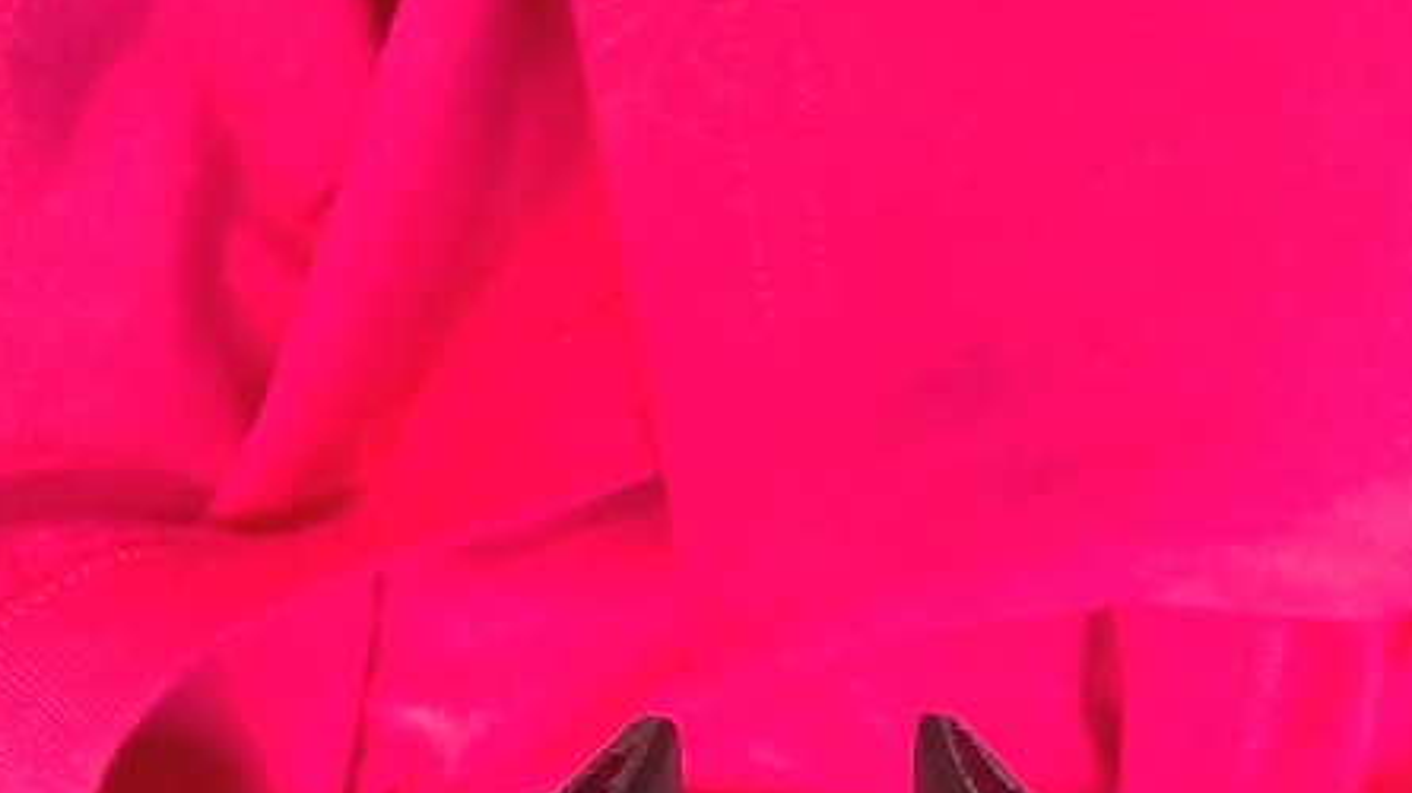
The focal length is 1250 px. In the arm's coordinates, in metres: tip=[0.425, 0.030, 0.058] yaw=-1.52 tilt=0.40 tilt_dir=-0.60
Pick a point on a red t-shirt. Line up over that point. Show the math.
Red t-shirt: at (1080, 255)
Where the gripper would land: (745, 625)
Error right in the picture ≈ 0.041 m
Error up in the picture ≈ 0.051 m
Picture right, in the arm's axes = (cos(yaw), sin(yaw)) = (cos(-1.52), sin(-1.52)) = (0.051, -0.999)
Picture up, in the arm's axes = (-sin(yaw), cos(yaw)) = (0.999, 0.051)
Move = error right × picture right + error up × picture up = 0.041 × (0.051, -0.999) + 0.051 × (0.999, 0.051) = (0.053, -0.038) m
Target = tip + move = (0.425, 0.030) + (0.053, -0.038) = (0.478, -0.008) m
Length of the move = √(0.053² + (-0.038)²) = 0.065 m
Lined up already (within 0.02 m)? 0.065 ≥ 0.02, so no
